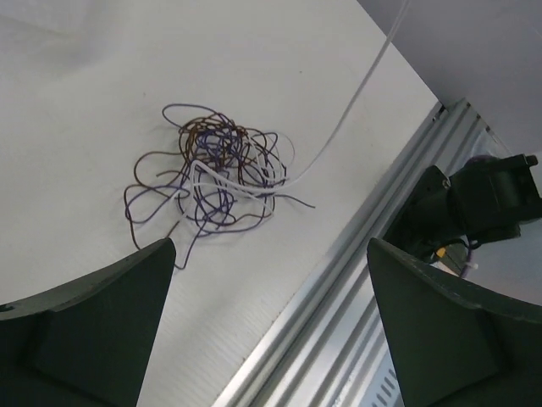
Does the spot at pixel (391, 298) appear deeper in the image than the spot at pixel (63, 318)?
Yes
Which of the two, the spot at pixel (85, 149) or the spot at pixel (494, 327), is further from the camera?
The spot at pixel (85, 149)
Between the spot at pixel (107, 50) and the spot at pixel (217, 17), what's closest to the camera?
The spot at pixel (107, 50)
What's the distance to the spot at pixel (62, 52) from the camera position? Round it.
32 centimeters
Let me check the distance from the spot at pixel (62, 52) to the spot at pixel (217, 17). Round it.
19 centimeters
Straight-line distance, the spot at pixel (107, 50) to the spot at pixel (494, 327)? Round it.
39 centimeters
How far are the spot at pixel (63, 318) and the spot at pixel (85, 149) from each other? Round it.
27 centimeters
